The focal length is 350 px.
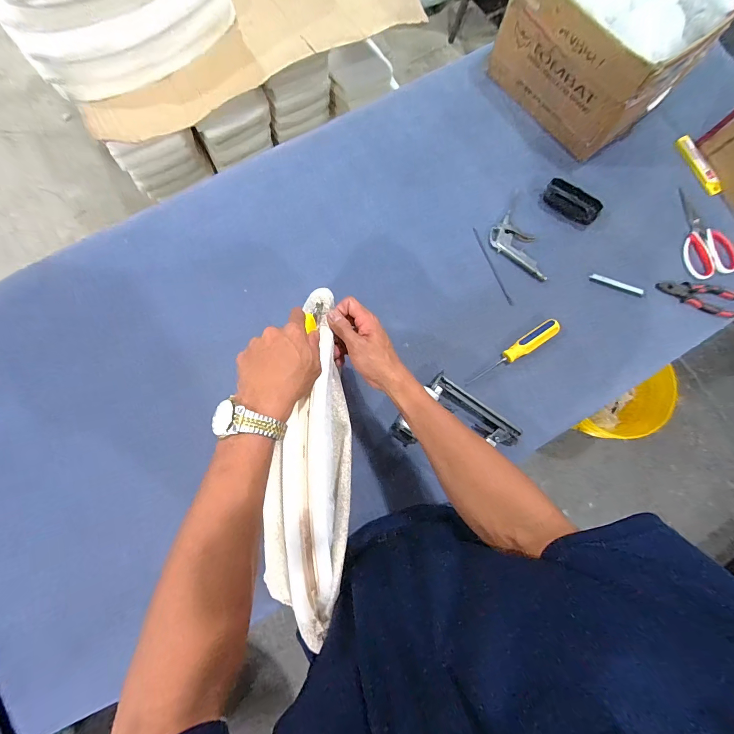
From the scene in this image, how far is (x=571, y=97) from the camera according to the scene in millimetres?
635

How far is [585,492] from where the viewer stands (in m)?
1.388

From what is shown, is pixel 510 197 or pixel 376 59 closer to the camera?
pixel 510 197

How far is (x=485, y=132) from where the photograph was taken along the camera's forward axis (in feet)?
2.334

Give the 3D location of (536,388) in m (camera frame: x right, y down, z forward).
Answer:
(0.322, 0.041, 0.657)

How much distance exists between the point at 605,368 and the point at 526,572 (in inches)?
21.34

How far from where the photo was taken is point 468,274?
2.199 ft

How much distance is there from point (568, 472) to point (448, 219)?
1193 millimetres

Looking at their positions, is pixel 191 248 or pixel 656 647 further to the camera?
pixel 191 248

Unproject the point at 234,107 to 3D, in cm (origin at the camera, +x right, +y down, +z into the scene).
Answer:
(-35.6, -69.9, 92.9)

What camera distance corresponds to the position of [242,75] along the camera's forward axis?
0.833 m

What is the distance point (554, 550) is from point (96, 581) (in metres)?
0.756

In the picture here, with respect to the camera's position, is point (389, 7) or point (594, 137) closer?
point (594, 137)

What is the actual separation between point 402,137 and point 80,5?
2.197 ft

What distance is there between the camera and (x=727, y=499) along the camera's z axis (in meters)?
1.310

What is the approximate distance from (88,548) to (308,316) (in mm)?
602

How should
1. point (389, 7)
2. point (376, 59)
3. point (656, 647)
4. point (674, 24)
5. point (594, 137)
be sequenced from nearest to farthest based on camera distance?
1. point (656, 647)
2. point (674, 24)
3. point (594, 137)
4. point (389, 7)
5. point (376, 59)

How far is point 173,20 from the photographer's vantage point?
2.479 ft

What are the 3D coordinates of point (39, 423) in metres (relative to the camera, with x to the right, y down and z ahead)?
(-0.576, 0.098, 0.612)

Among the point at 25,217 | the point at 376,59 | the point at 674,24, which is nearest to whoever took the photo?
the point at 674,24

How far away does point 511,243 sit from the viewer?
677 millimetres

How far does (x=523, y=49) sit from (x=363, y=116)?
32.1cm

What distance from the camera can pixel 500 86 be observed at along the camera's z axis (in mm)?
733
